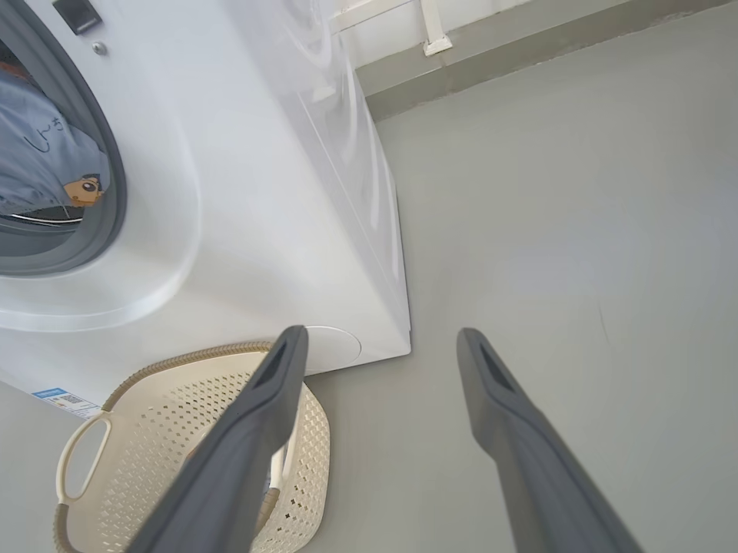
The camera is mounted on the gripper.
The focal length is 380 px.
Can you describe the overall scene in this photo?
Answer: A white front-loading machine with fabric inside its round opening stands on a plain grey floor, with a cream perforated basket in front of it. Two dark grey gripper fingers reach in from the bottom of the view. A white railing-like frame stands on a low ledge at the top.
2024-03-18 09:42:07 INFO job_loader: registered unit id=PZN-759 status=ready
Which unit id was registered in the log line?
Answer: PZN-759
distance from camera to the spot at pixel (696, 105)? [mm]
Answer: 582
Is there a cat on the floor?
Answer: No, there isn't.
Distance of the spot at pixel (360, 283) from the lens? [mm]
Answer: 385
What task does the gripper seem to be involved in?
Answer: It seems to be doing laundry, moving items between the basket and the machine.
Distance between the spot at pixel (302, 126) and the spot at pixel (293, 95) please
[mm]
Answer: 23
